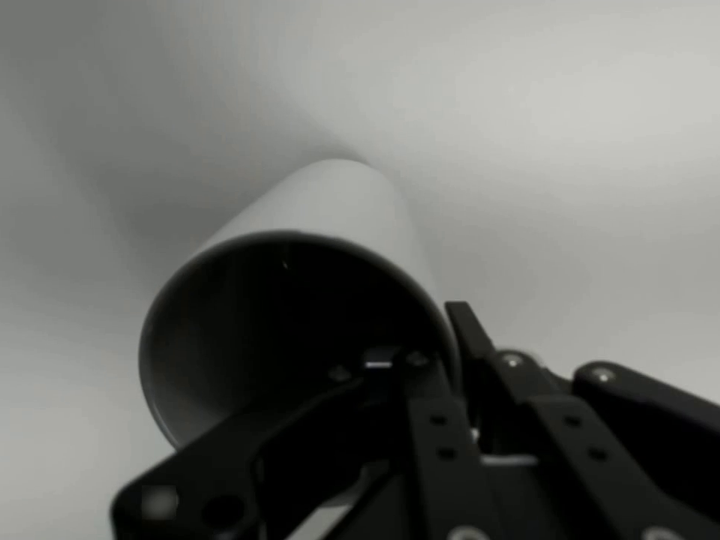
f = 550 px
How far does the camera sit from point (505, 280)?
about 29.2 cm
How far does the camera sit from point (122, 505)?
about 8.2 cm
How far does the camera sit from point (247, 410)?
about 10.7 cm
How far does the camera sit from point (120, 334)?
about 29.0 cm
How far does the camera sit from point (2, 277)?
about 27.3 cm
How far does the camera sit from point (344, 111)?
about 25.5 cm
